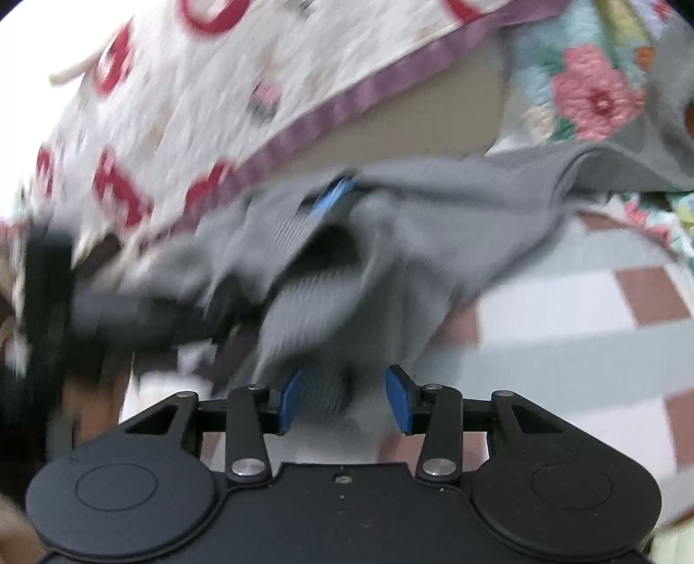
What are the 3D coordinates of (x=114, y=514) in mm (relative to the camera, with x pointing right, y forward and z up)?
(-39, 36, -36)

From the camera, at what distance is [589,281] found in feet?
0.73

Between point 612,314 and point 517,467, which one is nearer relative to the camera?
point 517,467

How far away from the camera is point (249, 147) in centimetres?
53.0

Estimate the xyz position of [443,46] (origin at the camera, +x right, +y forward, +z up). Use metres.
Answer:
(0.131, 0.313, 0.333)

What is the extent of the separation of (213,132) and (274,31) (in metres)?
0.23

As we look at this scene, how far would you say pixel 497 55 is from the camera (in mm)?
320

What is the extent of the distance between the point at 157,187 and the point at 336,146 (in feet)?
1.47

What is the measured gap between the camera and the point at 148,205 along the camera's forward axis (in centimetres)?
68.8

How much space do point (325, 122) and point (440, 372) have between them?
0.42 meters

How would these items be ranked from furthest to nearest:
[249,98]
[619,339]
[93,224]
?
[93,224] → [249,98] → [619,339]

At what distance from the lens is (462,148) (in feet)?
1.47

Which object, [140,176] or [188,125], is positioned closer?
[188,125]

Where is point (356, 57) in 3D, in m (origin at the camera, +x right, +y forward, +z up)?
(0.020, 0.374, 0.354)

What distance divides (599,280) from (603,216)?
10.7 centimetres

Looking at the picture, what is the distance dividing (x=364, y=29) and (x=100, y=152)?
0.71 m

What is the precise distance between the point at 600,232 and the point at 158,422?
0.38 metres

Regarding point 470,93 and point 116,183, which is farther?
point 116,183

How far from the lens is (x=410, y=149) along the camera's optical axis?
1.556ft

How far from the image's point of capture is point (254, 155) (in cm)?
53.6

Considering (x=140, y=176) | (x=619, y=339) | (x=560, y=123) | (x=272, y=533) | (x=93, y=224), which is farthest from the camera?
(x=93, y=224)

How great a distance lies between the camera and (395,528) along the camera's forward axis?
4.3 cm

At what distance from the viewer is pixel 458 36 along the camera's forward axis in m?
0.29
